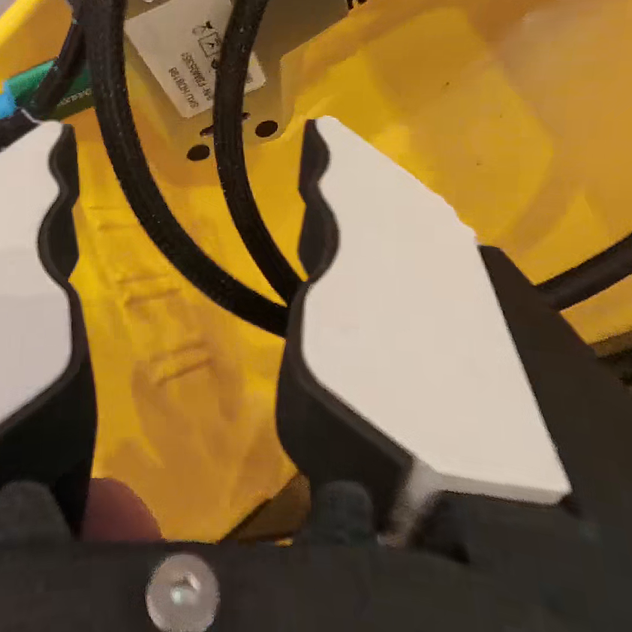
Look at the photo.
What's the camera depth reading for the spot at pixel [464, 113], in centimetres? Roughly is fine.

20 cm.

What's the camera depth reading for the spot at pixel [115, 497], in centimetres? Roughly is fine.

14 cm.

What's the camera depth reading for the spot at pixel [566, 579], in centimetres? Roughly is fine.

7 cm.

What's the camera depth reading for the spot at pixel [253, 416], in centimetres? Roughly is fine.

20 cm.

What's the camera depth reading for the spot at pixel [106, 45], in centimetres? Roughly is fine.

10 cm.

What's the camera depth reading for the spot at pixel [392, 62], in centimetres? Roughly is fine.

20 cm.

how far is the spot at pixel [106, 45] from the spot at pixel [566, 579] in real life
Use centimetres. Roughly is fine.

10 cm.

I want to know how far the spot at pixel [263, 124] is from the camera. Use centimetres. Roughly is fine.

17 cm.

